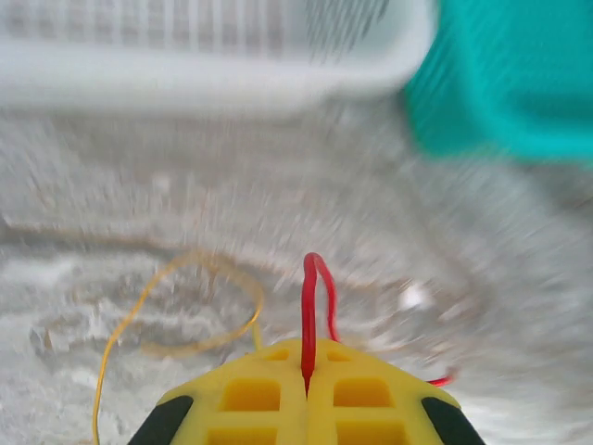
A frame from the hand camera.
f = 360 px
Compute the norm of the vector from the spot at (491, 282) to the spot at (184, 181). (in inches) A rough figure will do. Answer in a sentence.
The 3D distance between the spot at (491, 282) and the spot at (184, 181) comes to 9 inches.
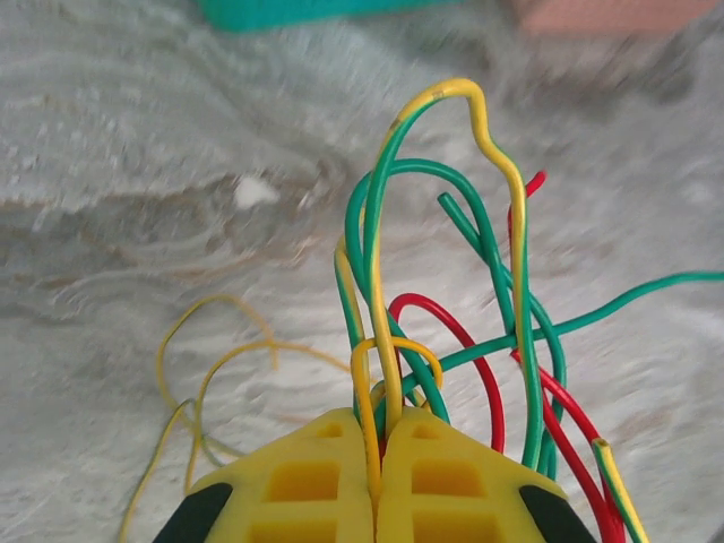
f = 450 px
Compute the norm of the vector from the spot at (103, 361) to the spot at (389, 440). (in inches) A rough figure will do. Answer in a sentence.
The 3D distance between the spot at (103, 361) and the spot at (389, 440) comes to 6 inches.
